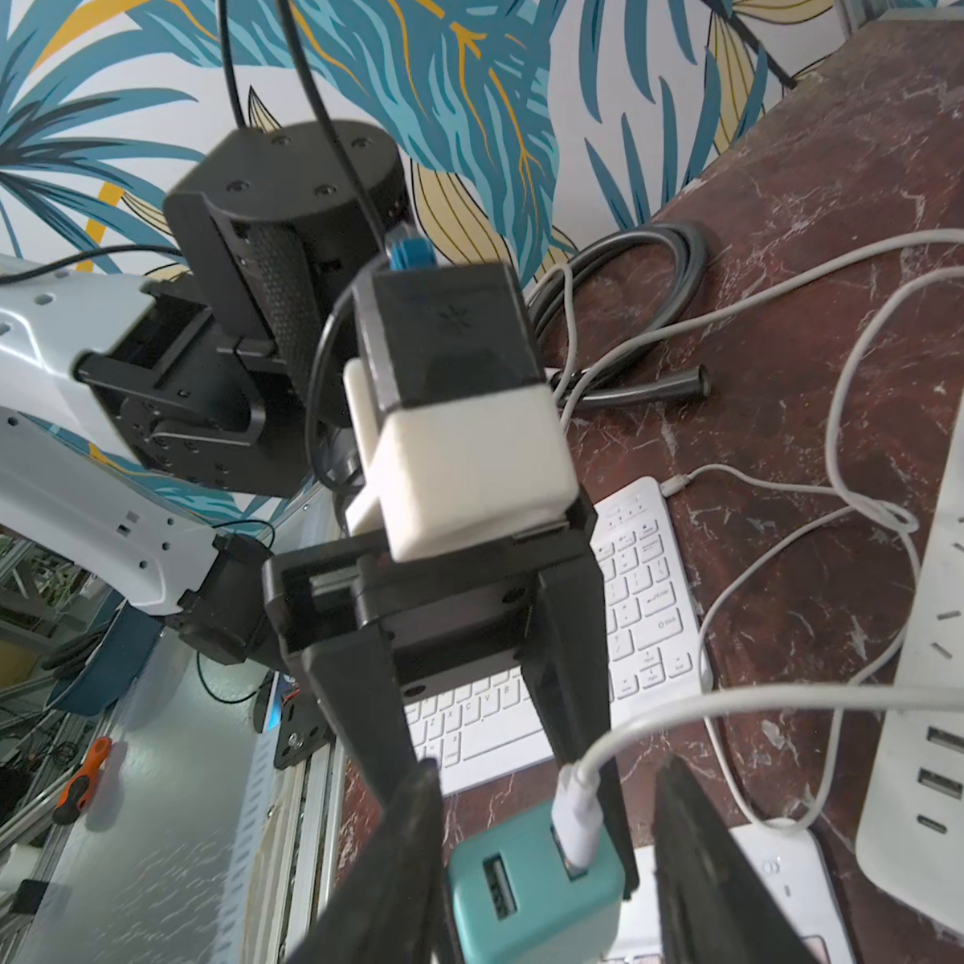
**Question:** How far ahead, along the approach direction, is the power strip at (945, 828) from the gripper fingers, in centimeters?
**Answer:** Close to 5.0 centimeters.

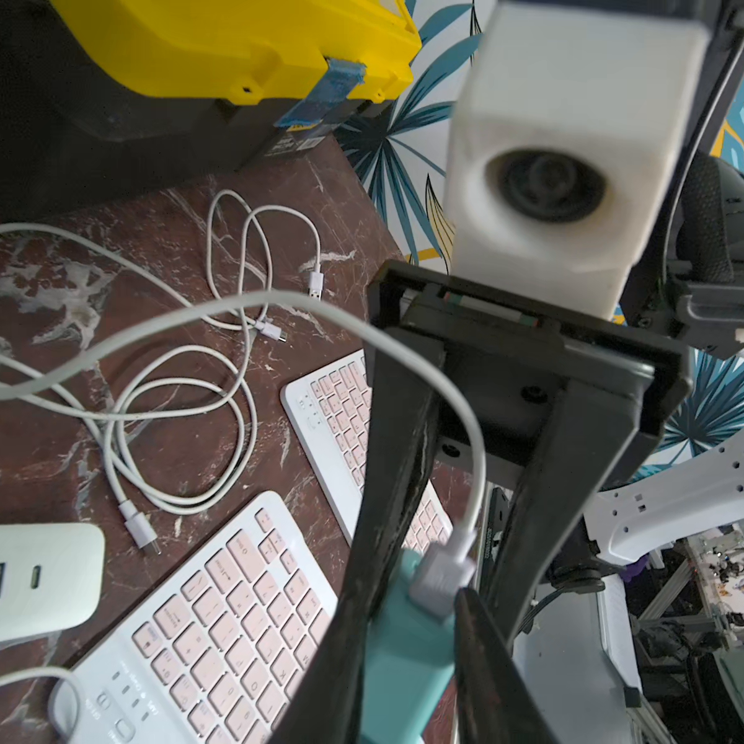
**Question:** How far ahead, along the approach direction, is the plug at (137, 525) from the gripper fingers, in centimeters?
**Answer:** Close to 10.3 centimeters.

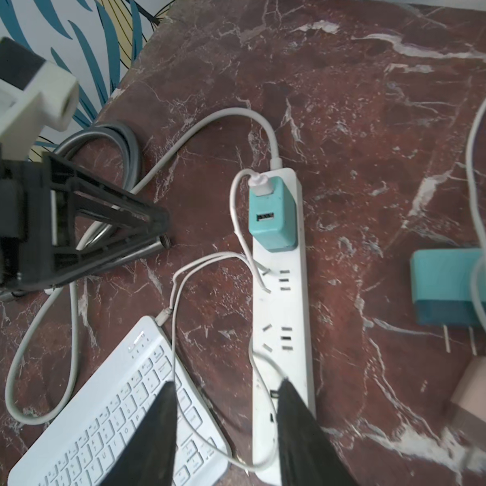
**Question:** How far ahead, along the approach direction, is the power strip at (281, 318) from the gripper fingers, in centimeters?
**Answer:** Close to 10.1 centimeters.

